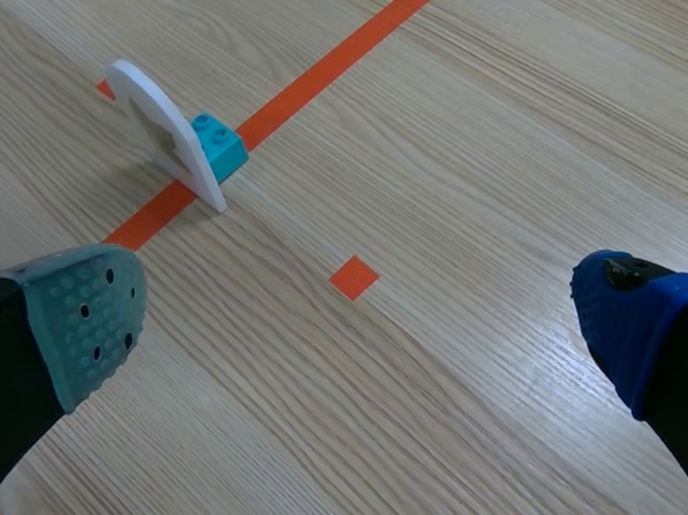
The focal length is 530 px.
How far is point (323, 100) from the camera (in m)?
0.34
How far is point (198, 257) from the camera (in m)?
0.29
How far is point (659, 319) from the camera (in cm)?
8.4
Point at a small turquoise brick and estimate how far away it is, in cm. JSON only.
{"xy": [221, 143], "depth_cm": 29.7}
